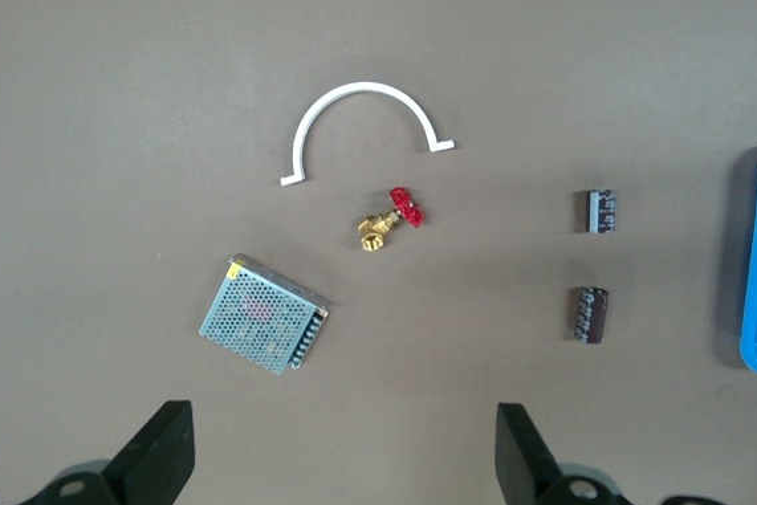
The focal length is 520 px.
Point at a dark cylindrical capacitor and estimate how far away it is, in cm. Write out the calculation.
Position in the image: (591, 312)
Edges: (588, 343), (594, 287)
Span in the image = √((594 − 588)² + (343 − 287)²) = 56 px
True span ≈ 6.6 cm
Depth = focal length × true span ÷ span in the image = 520 × 6.6 ÷ 56 = 61.3 cm
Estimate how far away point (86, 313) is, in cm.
64.9
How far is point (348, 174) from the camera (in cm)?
60.0
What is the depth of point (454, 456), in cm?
65.9
